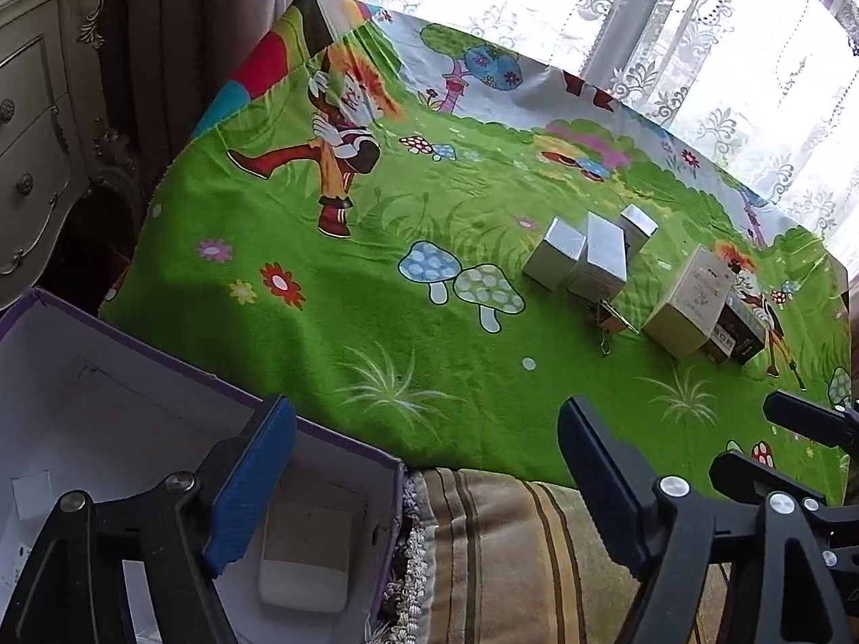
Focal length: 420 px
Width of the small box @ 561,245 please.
3.4 cm
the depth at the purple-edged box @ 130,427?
26.9 cm
